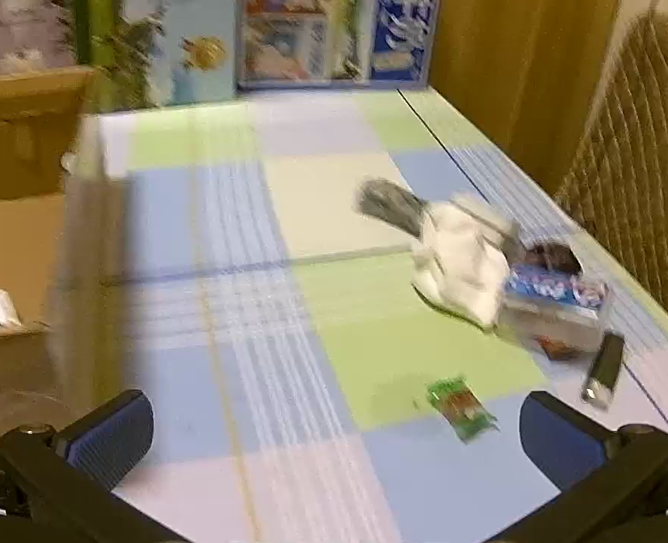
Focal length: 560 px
Query: The white cloth is how far from the camera? It may not be in the frame, in which case answer "N/A".
Result: 426mm
Query: Is a small green sachet in the frame? (Y/N)
Result: Y
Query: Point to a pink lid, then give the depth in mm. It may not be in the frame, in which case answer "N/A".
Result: N/A
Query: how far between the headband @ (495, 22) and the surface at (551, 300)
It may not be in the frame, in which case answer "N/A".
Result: N/A
